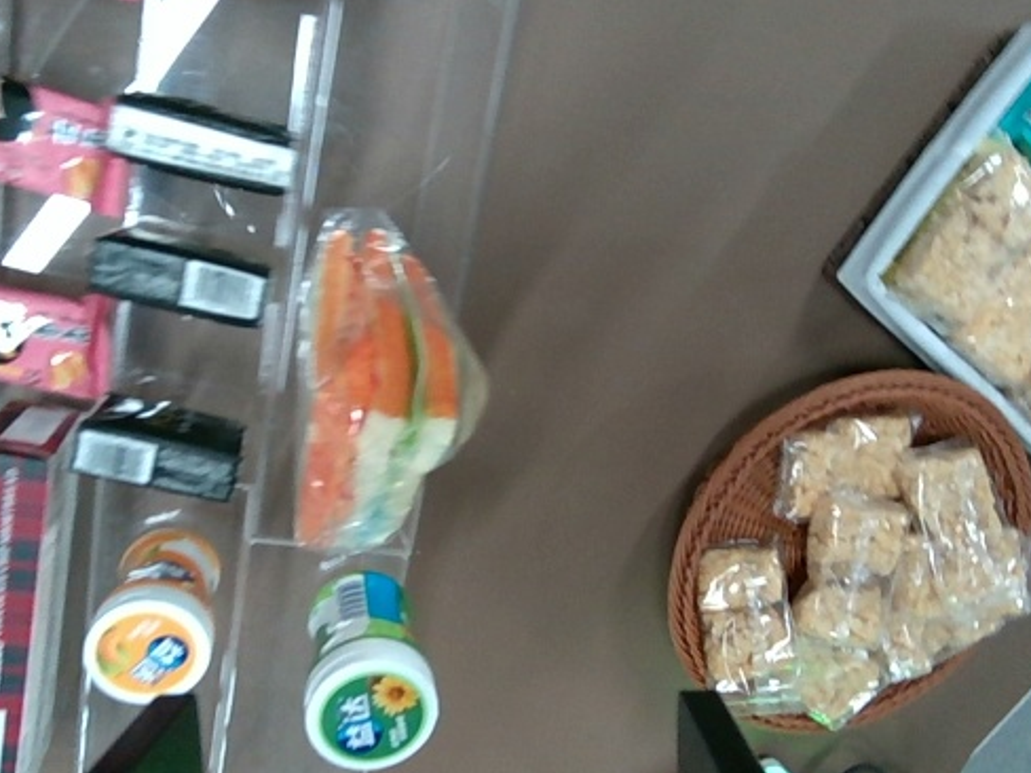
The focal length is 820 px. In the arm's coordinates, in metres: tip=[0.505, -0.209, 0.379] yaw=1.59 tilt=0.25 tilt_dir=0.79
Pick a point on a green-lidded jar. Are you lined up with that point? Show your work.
Green-lidded jar: pixel (370, 695)
Spot straight below the gripper: (399, 449)
Gap right in the picture ≈ -0.017 m
Gap up in the picture ≈ -0.111 m
Picture right, in the arm's axes = (cos(yaw), sin(yaw)) = (cos(1.59), sin(1.59)) = (-0.019, 1.000)
Picture up, in the arm's axes = (-sin(yaw), cos(yaw)) = (-1.000, -0.019)
Move = gap right · picture right + gap up · picture up = -0.017 · (-0.019, 1.000) + (-0.111) · (-1.000, -0.019) = (0.111, -0.015) m
Goal = tip + move = (0.505, -0.209) + (0.111, -0.015) = (0.616, -0.224) m
Distance to move = √(0.111² + (-0.015)²) = 0.112 m
Lined up (within 0.02 m)? 0.112 ≥ 0.02, so no
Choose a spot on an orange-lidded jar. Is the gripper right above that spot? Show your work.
Orange-lidded jar: pixel (148, 640)
Spot straight below the gripper: (399, 449)
Gap right in the picture ≈ -0.115 m
Gap up in the picture ≈ -0.109 m
Picture right, in the arm's axes = (cos(yaw), sin(yaw)) = (cos(1.59), sin(1.59)) = (-0.019, 1.000)
Picture up, in the arm's axes = (-sin(yaw), cos(yaw)) = (-1.000, -0.019)
Move = gap right · picture right + gap up · picture up = -0.115 · (-0.019, 1.000) + (-0.109) · (-1.000, -0.019) = (0.111, -0.113) m
Goal = tip + move = (0.505, -0.209) + (0.111, -0.113) = (0.616, -0.322) m
Distance to move = √(0.111² + (-0.113)²) = 0.158 m
Lined up (within 0.02 m)? 0.158 ≥ 0.02, so no
